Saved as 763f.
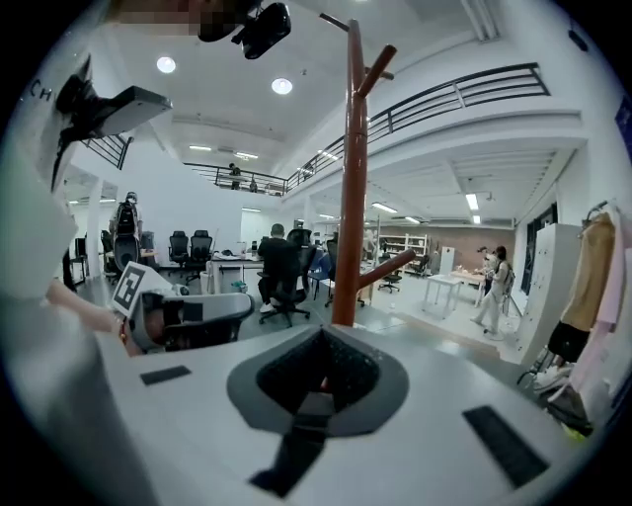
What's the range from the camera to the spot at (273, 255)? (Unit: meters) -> Roughly 1.76 m.
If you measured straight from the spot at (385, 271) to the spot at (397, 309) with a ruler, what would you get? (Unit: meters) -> Roughly 3.42 m.
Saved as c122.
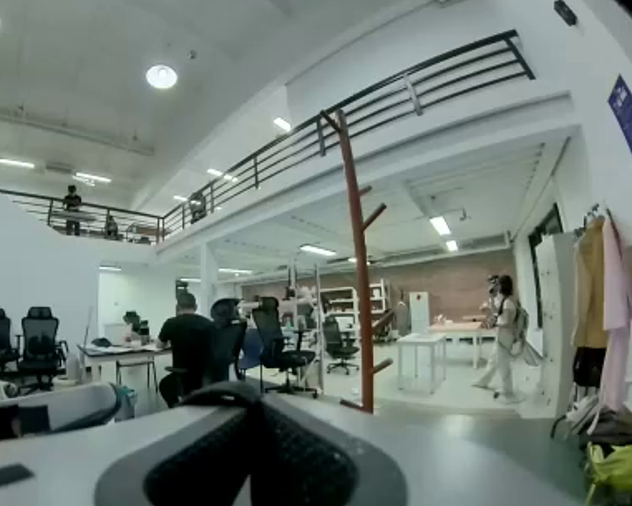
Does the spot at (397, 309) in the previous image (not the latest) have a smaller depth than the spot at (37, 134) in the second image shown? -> Yep.
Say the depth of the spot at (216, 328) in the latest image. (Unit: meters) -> Roughly 1.86 m.
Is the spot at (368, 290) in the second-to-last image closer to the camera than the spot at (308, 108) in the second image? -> Yep.
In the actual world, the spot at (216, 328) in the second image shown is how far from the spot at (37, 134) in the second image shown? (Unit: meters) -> Roughly 8.53 m.
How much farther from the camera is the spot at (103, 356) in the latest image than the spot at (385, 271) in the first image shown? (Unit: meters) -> 1.26 m.
